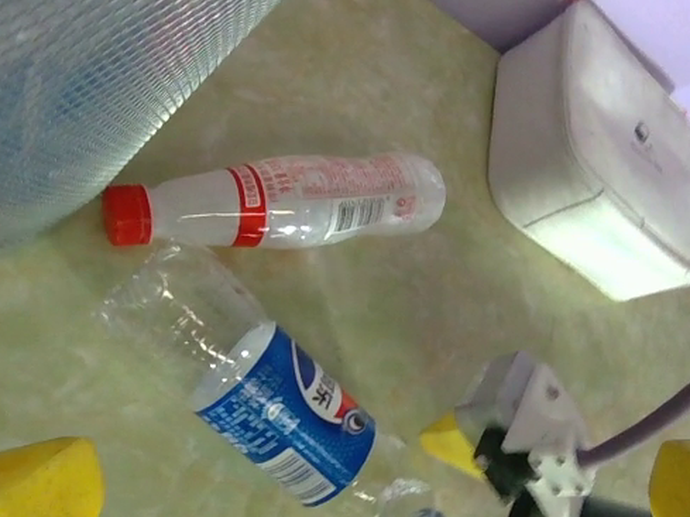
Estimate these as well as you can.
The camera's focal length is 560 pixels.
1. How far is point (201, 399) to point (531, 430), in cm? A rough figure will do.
14 cm
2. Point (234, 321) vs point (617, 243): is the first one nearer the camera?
yep
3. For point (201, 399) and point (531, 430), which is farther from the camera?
point (201, 399)
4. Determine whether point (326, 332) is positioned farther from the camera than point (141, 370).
yep
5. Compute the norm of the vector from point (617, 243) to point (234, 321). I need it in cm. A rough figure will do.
39 cm
